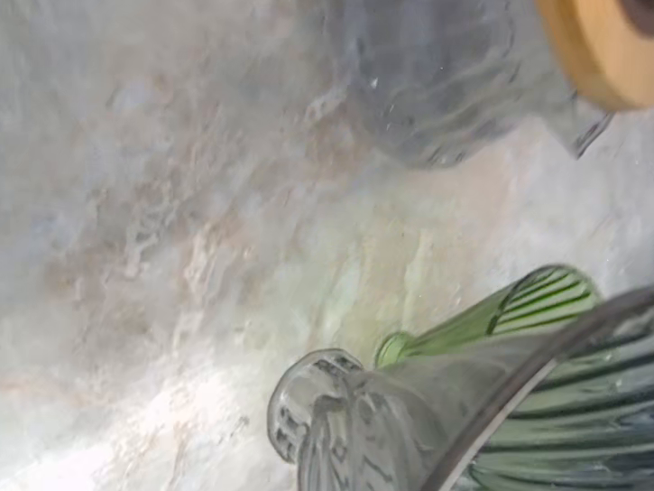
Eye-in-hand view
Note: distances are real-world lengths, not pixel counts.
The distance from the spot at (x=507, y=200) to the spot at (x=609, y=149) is 12.0 cm.
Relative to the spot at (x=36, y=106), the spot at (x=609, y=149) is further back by 22.3 cm.
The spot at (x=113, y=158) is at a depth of 19.7 cm.
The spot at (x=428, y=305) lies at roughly 29.5 cm from the camera.
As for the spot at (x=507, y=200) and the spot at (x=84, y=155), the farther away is the spot at (x=507, y=200).
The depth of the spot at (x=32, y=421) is 18.2 cm.
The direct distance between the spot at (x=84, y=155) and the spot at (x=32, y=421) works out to 7.7 cm.
